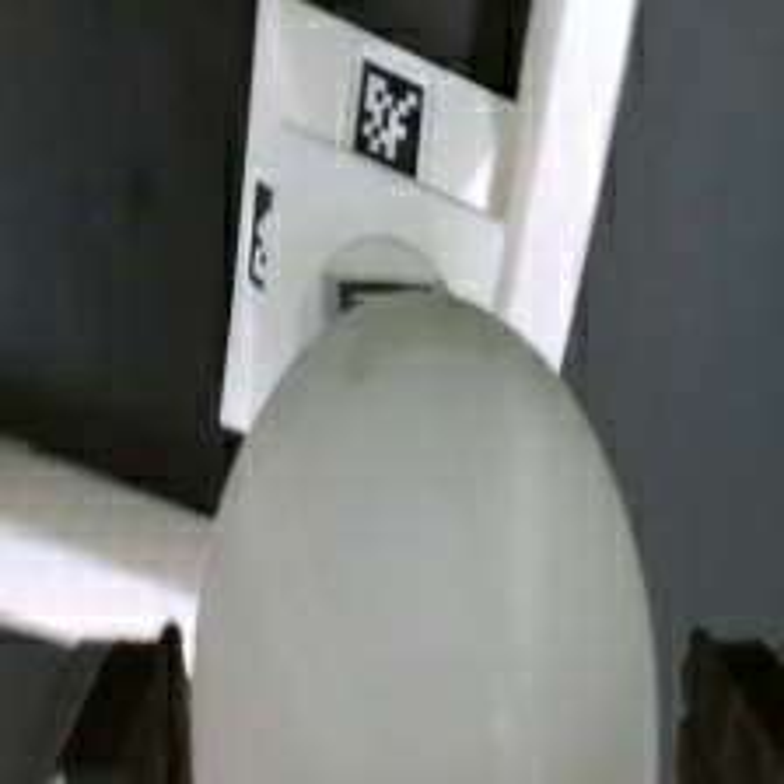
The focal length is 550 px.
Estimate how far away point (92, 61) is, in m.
0.177
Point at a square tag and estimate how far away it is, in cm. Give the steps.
Location: (390, 113)
Opposite edges: (359, 115), (422, 122)
Apparent span = sqrt((422 - 359)**2 + (122 - 115)**2) = 63 px
Actual span ~ 2.0 cm
Depth = focal length * actual span / apparent span = 550 * 2.0 / 63 = 17.5 cm
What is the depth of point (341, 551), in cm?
6.0
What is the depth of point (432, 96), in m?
0.174
